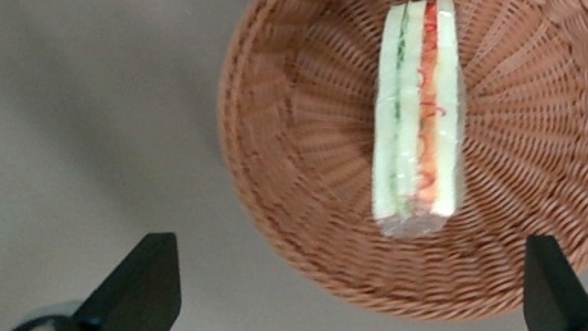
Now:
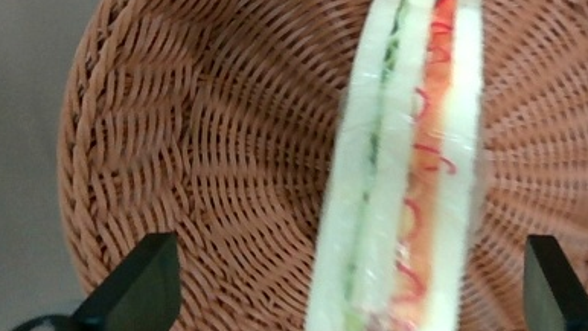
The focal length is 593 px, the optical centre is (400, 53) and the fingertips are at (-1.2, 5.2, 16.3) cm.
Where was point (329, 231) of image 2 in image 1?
[378, 158]
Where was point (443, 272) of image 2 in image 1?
[444, 169]
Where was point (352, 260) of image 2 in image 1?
[393, 171]
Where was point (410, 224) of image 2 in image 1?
[422, 148]
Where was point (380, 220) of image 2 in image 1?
[405, 148]
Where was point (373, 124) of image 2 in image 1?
[395, 95]
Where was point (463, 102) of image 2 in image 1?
[448, 72]
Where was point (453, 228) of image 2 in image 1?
[447, 145]
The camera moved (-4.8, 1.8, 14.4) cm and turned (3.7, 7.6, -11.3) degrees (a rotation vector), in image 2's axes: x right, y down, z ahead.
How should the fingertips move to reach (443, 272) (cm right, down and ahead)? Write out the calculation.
In image 1: (444, 169)
Lens distortion: small
Without the rotation = (444, 169) rotated by (-3.7, -7.6, 11.3) degrees = (338, 208)
Disparity in x = 338 - 443 = -105 px
Pixels from centre = 338 - 400 = -62 px
Depth = (focal length × move right - pixels from centre × move ahead) / disparity = (593 × (-4.8) - (-62) × 14.4) / (-105) = (-2846.4 - (-892.8)) / (-105) = -1953.6 / (-105) = 18.6 cm
Right of the camera = (x - centre x) × depth / focal length = (443 - 400) × 18.6 / 593 = 1.3 cm
Down from the camera = (y - centre y) × depth / focal length = (272 - 53) × 18.6 / 593 = 6.9 cm
Offset = (right, down, depth) - fingertips = (1.3, 6.9, 18.6) - (-1.2, 5.2, 16.3) = (2.5, 1.7, 2.3) cm
Between the fingers? no
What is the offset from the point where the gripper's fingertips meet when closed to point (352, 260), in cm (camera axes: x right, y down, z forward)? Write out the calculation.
In image 1: (393, 171)
Lens distortion: small
Without the rotation = (393, 171) rotated by (-3.7, -7.6, 11.3) degrees = (286, 201)
Disparity in x = 286 - 352 = -66 px
Pixels from centre = 286 - 400 = -114 px
Depth = (focal length × move right - pixels from centre × move ahead) / disparity = (593 × (-4.8) - (-114) × 14.4) / (-66) = (-2846.4 - (-1641.6)) / (-66) = -1204.8 / (-66) = 18.3 cm
Right of the camera = (x - centre x) × depth / focal length = (352 - 400) × 18.3 / 593 = -1.5 cm
Down from the camera = (y - centre y) × depth / focal length = (260 - 53) × 18.3 / 593 = 6.4 cm
Offset = (right, down, depth) - fingertips = (-1.5, 6.4, 18.3) - (-1.2, 5.2, 16.3) = (-0.3, 1.2, 2.0) cm
Between the fingers? no
